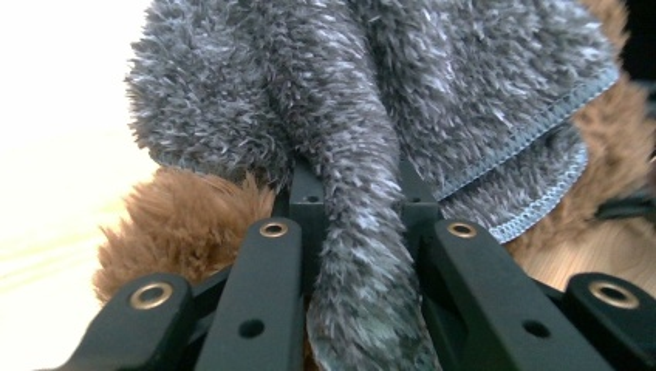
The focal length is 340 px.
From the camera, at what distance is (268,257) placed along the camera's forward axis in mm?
68

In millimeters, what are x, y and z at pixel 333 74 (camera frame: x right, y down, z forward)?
(1, -31, 95)

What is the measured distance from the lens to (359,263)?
0.254 ft

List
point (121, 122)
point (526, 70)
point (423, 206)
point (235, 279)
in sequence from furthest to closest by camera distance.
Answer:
point (121, 122), point (526, 70), point (423, 206), point (235, 279)

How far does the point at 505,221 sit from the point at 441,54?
0.067 metres

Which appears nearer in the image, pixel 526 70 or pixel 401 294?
pixel 401 294

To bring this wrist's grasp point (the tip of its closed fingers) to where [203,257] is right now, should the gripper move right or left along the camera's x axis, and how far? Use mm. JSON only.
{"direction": "left", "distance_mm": 43}

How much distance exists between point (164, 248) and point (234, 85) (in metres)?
0.056

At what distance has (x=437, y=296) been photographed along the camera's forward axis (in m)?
0.076

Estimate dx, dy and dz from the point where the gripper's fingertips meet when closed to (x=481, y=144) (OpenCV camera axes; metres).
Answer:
(0.047, -0.009, 0.006)

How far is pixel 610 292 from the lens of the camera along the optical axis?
61mm

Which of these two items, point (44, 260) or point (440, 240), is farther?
point (44, 260)

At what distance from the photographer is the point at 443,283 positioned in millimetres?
73

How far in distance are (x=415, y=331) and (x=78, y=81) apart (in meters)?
0.285

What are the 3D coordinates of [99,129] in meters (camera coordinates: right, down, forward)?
(-0.154, -0.038, 0.225)

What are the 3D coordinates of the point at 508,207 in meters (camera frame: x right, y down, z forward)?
(0.068, 0.008, 0.127)

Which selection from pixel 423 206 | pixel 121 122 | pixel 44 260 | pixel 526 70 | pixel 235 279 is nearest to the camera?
pixel 235 279

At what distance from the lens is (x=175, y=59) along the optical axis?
0.366ft

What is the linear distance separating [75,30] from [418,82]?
305mm

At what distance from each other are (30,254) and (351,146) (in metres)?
0.188

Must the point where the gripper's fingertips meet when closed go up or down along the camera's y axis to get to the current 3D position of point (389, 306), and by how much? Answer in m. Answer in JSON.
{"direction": "down", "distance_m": 0.032}

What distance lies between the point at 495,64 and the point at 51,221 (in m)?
0.231

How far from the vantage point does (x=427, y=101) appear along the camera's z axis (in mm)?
107

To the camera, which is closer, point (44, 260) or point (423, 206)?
point (423, 206)

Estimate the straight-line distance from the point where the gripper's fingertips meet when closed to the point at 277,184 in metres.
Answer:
0.026

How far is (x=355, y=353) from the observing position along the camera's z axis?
7.4cm

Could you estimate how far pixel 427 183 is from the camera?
0.395 feet
